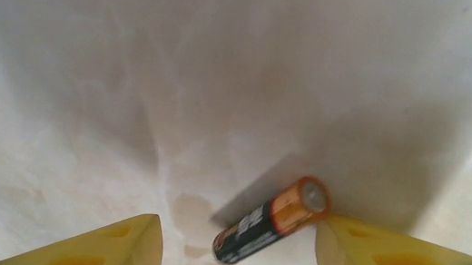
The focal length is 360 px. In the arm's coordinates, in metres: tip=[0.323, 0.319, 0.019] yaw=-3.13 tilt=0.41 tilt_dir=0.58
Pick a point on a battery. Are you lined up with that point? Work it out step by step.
Battery: at (302, 205)
Spot straight below the gripper: (240, 228)
Offset right in the picture ≈ 0.014 m
Offset up in the picture ≈ 0.016 m
Picture right, in the arm's axes = (cos(yaw), sin(yaw)) = (cos(-3.13), sin(-3.13)) = (-1.000, -0.012)
Picture up, in the arm's axes = (-sin(yaw), cos(yaw)) = (0.012, -1.000)
Move = offset right * picture right + offset up * picture up = 0.014 * (-1.000, -0.012) + 0.016 * (0.012, -1.000) = (-0.014, -0.016) m
Goal = tip + move = (0.323, 0.319) + (-0.014, -0.016) = (0.309, 0.303) m
Length of the move = sqrt((-0.014)^2 + (-0.016)^2) = 0.021 m
Lined up (within 0.02 m)? 0.021 >= 0.02, so no
